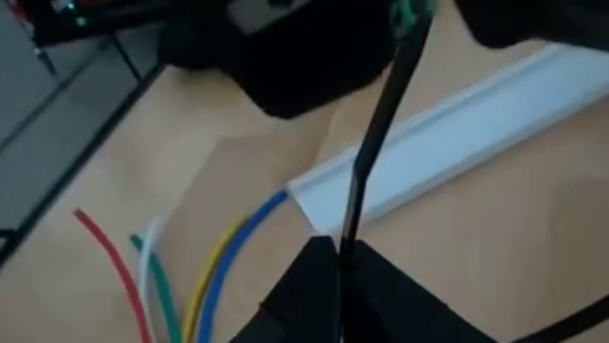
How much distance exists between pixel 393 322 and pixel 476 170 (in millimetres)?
228

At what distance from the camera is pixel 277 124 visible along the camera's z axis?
1.239 ft

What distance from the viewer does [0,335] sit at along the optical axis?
310 millimetres

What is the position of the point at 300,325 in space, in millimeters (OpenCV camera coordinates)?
(-1, 20, 69)

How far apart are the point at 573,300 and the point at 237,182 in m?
0.20

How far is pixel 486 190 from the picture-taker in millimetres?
273

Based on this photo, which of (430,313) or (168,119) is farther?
(168,119)

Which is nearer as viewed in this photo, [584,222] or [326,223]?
[584,222]

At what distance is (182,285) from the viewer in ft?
0.96

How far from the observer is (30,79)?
2253mm

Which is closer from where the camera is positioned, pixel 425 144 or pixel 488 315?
pixel 488 315

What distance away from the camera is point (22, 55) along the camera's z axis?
247.7 cm

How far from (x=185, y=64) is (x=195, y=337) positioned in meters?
0.29

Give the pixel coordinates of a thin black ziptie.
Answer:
[375,147]

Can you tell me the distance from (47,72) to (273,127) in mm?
2208

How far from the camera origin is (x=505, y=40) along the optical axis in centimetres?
11.7

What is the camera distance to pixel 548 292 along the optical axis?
225mm

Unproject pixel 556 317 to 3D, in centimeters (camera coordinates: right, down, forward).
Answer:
(9.9, 5.7, 21.7)
